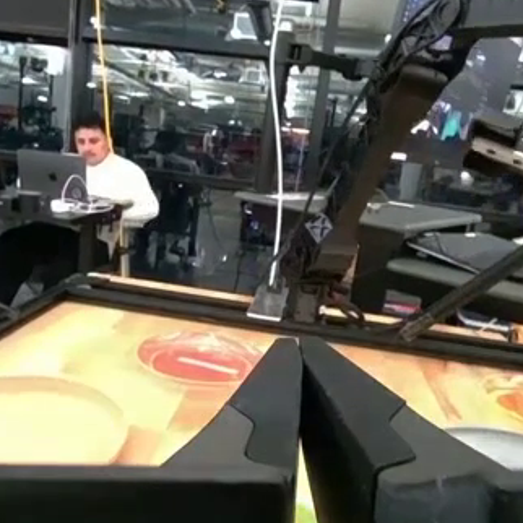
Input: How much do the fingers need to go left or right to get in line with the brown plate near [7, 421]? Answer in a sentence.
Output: Laterally, the brown plate near [7, 421] lies away from the gripper tips by 226mm left.
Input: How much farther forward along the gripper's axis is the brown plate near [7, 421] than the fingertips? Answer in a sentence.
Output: The approach-axis offset between the TCP and the brown plate near [7, 421] is 299mm.
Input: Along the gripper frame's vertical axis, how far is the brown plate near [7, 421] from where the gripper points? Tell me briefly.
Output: Shift 236mm down.
